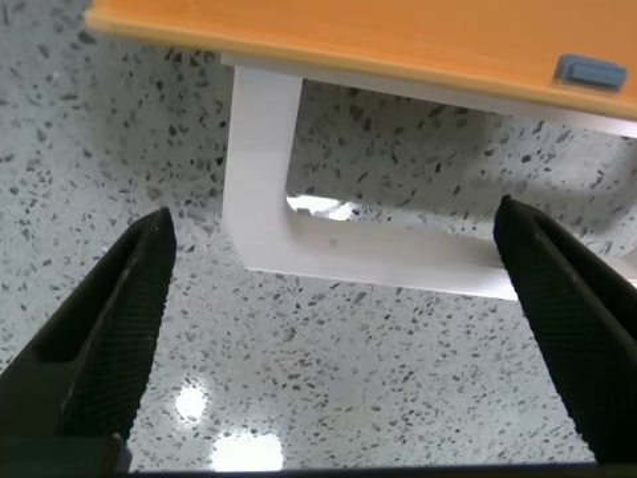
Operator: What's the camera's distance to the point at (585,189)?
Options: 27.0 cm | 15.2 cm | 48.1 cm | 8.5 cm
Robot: 15.2 cm
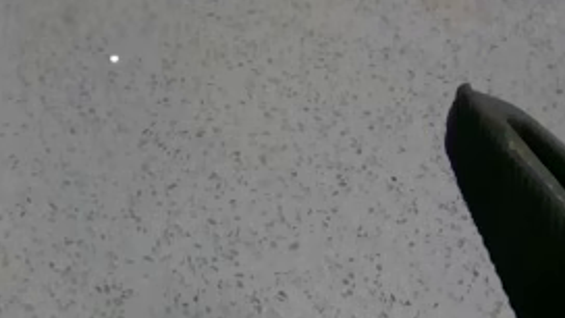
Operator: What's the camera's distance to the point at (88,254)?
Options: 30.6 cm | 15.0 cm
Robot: 30.6 cm
